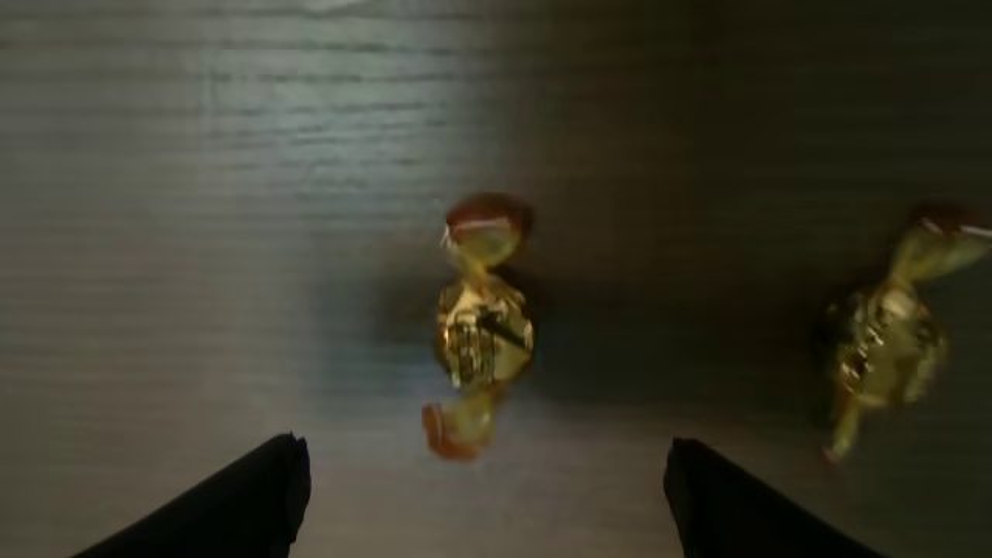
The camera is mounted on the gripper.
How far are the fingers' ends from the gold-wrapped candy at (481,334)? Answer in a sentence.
Measured at the fingertips, my distance to the gold-wrapped candy at (481,334) is 0.9 inches.
